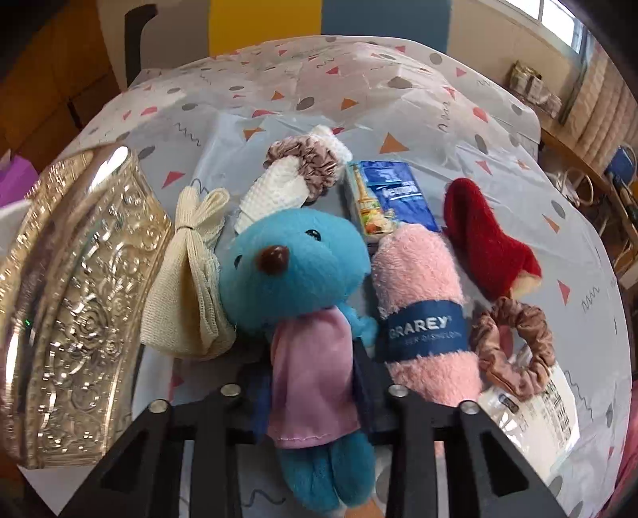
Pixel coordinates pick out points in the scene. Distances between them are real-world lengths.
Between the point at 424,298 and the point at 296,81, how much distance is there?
0.419 m

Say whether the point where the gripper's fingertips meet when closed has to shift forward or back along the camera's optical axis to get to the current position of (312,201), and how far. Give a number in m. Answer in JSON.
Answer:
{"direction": "forward", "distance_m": 0.056}

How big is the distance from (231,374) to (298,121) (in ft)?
0.881

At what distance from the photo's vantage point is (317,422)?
0.300 ft

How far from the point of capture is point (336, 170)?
176 mm

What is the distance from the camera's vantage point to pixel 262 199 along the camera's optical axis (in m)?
0.155

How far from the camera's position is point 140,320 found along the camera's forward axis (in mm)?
117

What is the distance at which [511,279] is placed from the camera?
123 millimetres

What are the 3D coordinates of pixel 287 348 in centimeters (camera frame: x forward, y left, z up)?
(9.7, 1.1, -2.9)

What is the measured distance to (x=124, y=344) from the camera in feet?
0.334

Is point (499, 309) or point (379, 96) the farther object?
point (379, 96)

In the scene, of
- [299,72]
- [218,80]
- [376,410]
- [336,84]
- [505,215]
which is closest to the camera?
[376,410]

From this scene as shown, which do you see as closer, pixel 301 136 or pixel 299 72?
pixel 301 136

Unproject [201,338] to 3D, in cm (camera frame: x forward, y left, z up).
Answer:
(10.3, 5.2, -2.8)

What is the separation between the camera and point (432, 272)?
0.116 meters

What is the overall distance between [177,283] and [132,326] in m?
0.047

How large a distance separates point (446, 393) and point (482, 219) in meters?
0.119

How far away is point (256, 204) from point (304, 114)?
0.688 feet

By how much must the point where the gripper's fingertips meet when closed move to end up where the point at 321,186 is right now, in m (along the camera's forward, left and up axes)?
(0.040, -0.005, 0.103)

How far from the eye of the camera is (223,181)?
19.5 centimetres

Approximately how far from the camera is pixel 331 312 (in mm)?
103

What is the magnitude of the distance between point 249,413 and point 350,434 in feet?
0.173

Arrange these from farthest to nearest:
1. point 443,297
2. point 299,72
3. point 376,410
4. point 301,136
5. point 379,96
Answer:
point 299,72
point 379,96
point 301,136
point 443,297
point 376,410

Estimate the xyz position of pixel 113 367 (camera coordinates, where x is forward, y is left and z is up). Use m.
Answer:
(0.091, 0.106, -0.048)

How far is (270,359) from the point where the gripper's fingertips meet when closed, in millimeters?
34

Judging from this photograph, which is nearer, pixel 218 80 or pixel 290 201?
pixel 290 201

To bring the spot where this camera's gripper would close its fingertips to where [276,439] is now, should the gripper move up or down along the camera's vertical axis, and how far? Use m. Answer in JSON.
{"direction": "down", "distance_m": 0.034}
